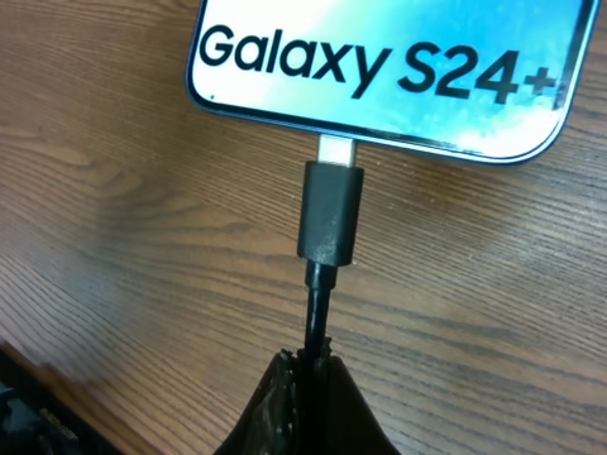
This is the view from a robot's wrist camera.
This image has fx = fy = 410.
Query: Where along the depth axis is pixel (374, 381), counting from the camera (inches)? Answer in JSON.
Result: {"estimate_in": 9.6}
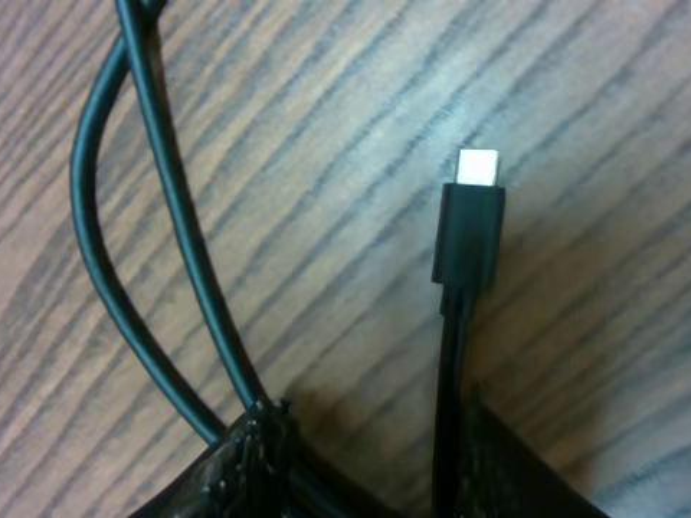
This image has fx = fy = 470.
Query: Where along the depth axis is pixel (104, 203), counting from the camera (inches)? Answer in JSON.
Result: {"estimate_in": 4.9}
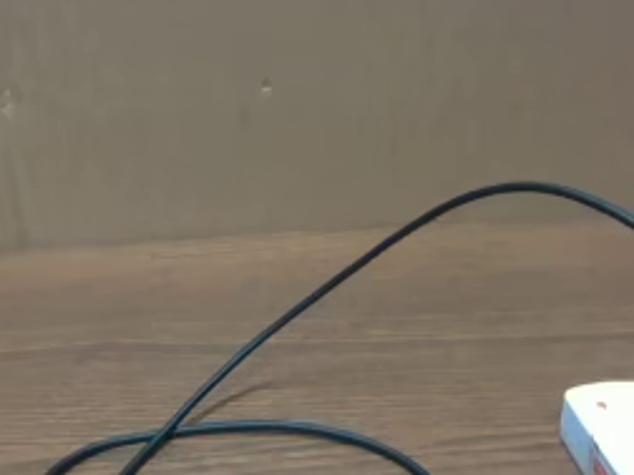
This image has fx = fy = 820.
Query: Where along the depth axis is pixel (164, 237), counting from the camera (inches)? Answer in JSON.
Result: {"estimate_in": 24.8}
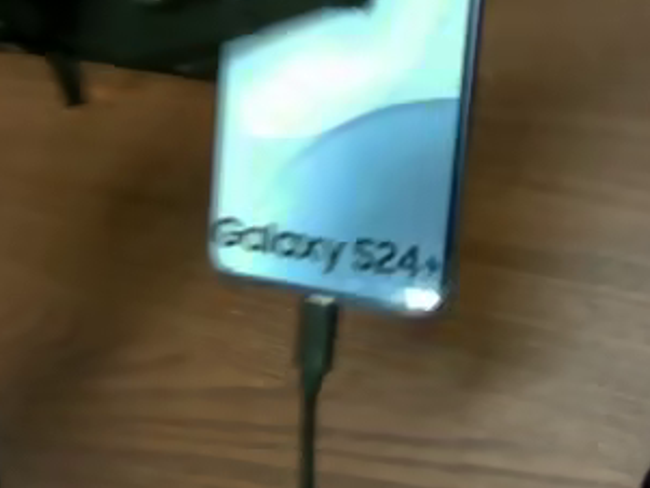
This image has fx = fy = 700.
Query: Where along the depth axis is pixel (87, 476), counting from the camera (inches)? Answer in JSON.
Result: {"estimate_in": 16.2}
